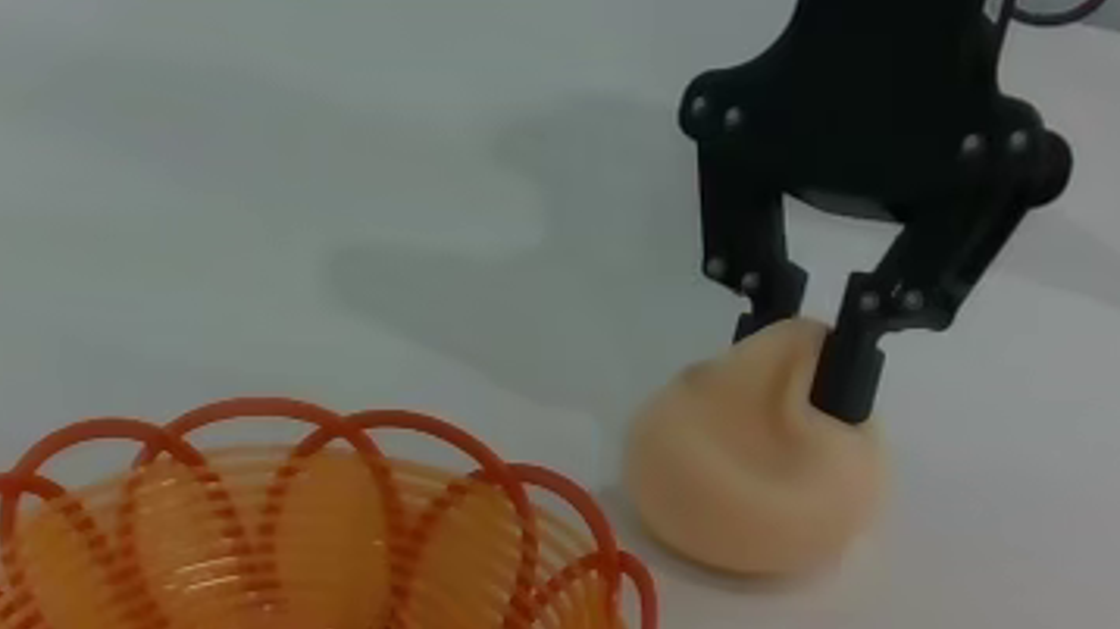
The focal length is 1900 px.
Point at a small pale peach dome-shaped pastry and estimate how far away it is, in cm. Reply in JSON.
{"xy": [761, 458], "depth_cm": 44.3}
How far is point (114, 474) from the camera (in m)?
0.456
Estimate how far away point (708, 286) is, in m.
0.587
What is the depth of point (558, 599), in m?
0.417
